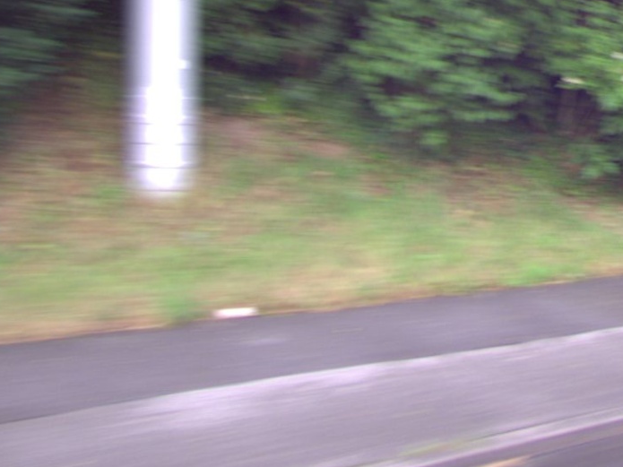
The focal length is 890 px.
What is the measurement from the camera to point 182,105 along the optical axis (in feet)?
24.5

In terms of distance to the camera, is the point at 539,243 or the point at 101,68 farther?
the point at 101,68

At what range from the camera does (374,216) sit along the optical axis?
725cm

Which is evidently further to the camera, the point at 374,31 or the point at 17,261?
the point at 374,31

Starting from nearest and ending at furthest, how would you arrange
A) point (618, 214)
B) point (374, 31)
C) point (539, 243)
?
1. point (539, 243)
2. point (374, 31)
3. point (618, 214)

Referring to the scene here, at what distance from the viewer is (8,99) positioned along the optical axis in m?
7.68

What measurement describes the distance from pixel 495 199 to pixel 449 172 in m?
0.50

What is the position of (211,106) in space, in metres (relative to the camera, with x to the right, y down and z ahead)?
(-0.89, -1.13, 8.52)

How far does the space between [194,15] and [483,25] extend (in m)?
2.78

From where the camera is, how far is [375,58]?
7.68 meters

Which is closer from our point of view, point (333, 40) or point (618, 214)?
point (618, 214)

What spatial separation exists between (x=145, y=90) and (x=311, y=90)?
1631 millimetres

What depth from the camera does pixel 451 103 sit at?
7779mm

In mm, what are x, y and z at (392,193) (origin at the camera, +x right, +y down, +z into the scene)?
(714, -336, 7989)

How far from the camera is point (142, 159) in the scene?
7547 mm

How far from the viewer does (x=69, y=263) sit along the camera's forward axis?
6365mm

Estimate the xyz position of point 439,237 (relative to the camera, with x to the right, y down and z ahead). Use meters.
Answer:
(1.04, 0.04, 7.29)

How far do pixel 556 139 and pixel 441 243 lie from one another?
2576mm

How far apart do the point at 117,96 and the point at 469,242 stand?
131 inches

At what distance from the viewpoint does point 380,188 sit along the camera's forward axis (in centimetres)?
810

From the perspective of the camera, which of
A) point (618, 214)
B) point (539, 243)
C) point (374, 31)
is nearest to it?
point (539, 243)

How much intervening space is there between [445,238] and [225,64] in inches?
116

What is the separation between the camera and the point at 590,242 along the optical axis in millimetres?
7377
